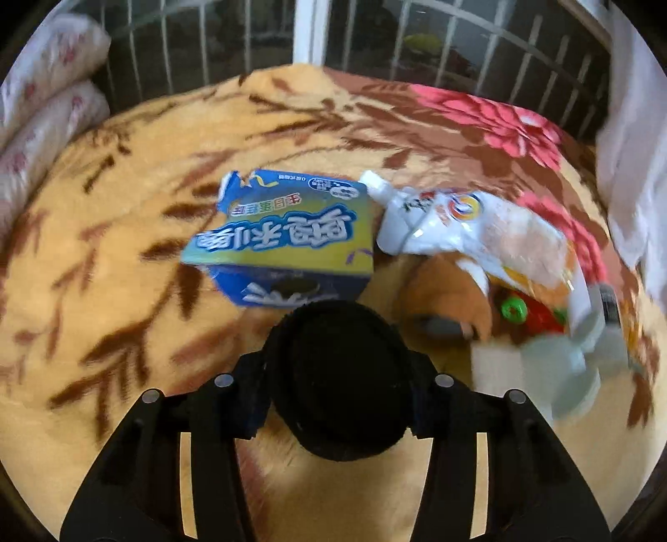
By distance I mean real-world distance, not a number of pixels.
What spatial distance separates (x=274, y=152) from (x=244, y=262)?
0.520ft

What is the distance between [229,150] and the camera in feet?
0.705

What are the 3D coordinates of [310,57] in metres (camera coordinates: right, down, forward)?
(-0.042, -0.358, 0.319)

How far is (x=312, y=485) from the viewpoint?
0.275ft

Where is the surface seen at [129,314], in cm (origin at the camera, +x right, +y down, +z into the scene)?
(-12.7, 2.7, 11.9)

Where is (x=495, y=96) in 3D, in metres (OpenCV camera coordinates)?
(0.405, -0.441, 0.443)

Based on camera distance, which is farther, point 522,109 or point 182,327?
point 522,109

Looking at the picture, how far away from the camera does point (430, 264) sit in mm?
128

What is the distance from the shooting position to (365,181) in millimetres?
167

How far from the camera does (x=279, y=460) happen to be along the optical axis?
0.299ft

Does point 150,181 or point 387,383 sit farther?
point 150,181

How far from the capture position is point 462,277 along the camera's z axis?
0.371ft

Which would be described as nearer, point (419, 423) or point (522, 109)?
point (419, 423)

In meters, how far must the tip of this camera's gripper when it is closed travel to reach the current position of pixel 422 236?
0.081

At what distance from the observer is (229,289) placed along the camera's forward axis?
0.123 meters

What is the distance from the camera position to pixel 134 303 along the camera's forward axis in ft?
0.405

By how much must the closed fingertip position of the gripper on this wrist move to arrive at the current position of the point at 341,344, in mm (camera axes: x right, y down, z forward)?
(2, -11, -50)

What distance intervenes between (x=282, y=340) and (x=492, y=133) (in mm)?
441

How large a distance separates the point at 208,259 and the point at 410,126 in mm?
301

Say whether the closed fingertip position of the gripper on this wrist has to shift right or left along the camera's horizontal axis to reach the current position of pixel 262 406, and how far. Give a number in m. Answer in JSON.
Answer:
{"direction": "left", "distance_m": 0.024}

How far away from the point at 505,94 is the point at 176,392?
79.5 cm

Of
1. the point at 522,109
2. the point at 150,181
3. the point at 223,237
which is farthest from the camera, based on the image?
the point at 522,109

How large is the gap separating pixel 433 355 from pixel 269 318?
0.095 meters

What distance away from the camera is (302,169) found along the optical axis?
20.4 centimetres

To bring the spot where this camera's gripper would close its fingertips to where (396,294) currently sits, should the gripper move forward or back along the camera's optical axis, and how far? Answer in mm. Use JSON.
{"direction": "forward", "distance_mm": 22}

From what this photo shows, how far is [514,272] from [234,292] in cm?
16.4

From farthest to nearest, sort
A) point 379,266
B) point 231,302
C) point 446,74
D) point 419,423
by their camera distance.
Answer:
point 446,74, point 379,266, point 231,302, point 419,423
